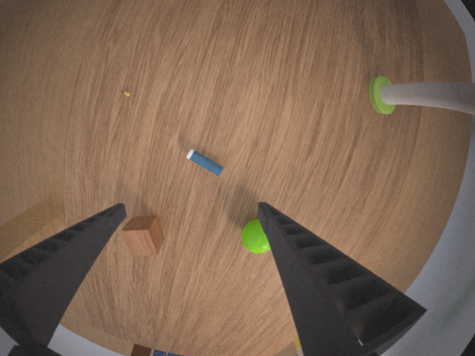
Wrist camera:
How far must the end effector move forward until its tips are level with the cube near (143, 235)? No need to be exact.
0.14 m.
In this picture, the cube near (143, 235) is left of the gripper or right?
Left.
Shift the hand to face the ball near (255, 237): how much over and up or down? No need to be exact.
0.09 m to the right; 0.12 m down.
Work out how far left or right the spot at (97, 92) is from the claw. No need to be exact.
0.22 m to the left.
